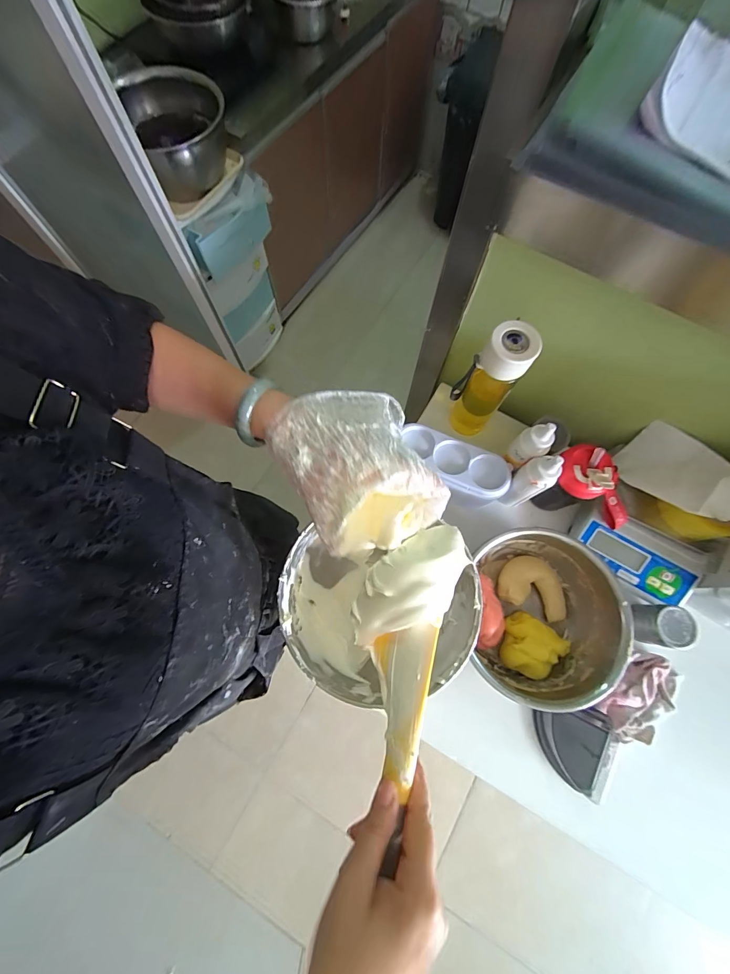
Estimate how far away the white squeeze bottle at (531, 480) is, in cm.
62.6
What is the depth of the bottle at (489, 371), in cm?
64.9
